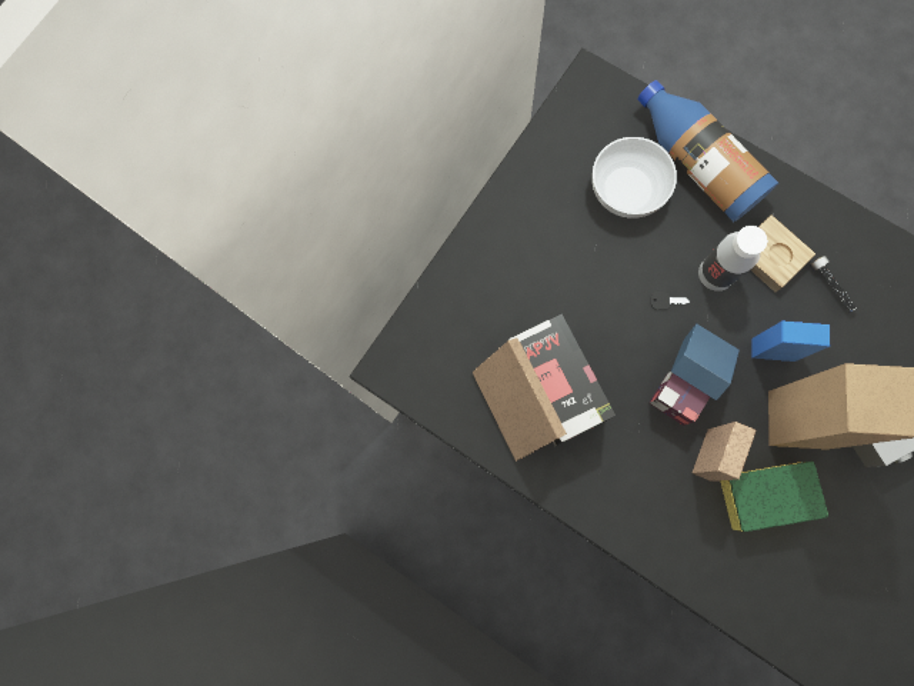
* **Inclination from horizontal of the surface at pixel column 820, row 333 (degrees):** 0
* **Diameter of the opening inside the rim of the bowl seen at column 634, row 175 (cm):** 9.1
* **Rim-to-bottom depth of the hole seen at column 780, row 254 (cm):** 0.6
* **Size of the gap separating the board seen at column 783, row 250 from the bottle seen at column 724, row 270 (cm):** 0.9
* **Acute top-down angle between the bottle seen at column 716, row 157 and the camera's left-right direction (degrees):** 51
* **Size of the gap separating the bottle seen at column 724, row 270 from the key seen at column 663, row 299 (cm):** 2.7
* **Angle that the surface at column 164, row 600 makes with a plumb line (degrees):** 0
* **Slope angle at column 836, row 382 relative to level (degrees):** 90
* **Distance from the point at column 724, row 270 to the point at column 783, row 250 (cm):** 10.7
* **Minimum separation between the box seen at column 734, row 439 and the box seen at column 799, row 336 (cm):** 9.5
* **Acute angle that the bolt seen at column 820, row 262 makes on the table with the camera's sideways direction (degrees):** 60
